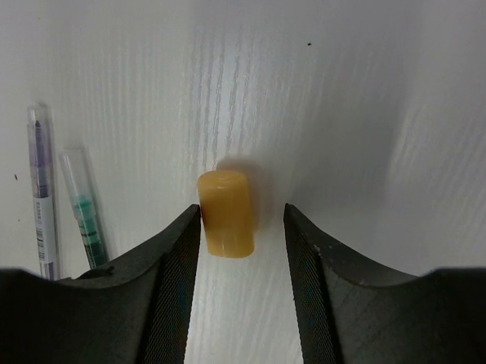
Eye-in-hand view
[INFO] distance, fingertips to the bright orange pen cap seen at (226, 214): 0.8 cm
